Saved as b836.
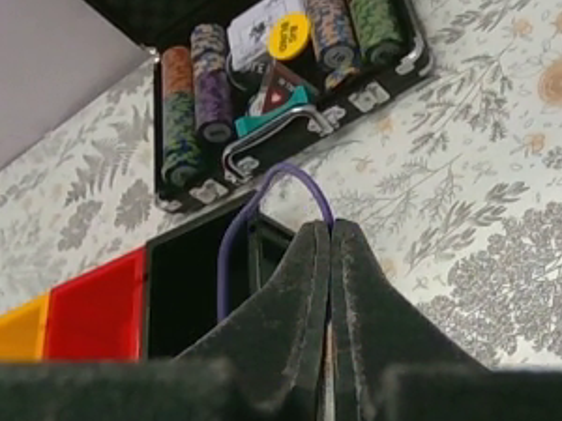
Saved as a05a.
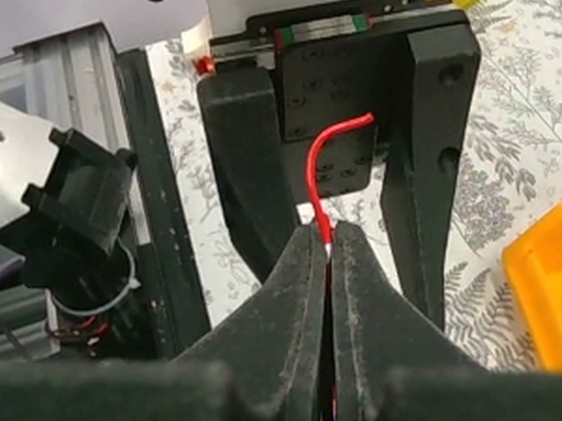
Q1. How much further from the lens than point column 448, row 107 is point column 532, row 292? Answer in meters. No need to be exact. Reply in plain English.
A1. Point column 532, row 292 sits deeper in the scene than point column 448, row 107, by 0.27 metres.

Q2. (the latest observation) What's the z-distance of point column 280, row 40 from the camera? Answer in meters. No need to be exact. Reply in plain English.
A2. The distance from the camera to point column 280, row 40 is 0.22 metres.

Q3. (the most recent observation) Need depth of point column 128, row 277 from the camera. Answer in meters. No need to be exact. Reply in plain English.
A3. Seen from the camera, point column 128, row 277 lies at a depth of 0.57 metres.

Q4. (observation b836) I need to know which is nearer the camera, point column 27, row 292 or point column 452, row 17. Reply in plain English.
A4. When point column 27, row 292 and point column 452, row 17 are compared by distance to the camera, the closer is point column 452, row 17.

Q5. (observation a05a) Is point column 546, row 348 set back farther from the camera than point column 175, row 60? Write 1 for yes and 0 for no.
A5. 0

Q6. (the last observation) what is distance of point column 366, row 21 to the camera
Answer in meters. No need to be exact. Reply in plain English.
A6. The picture puts point column 366, row 21 at a depth of 0.22 metres.

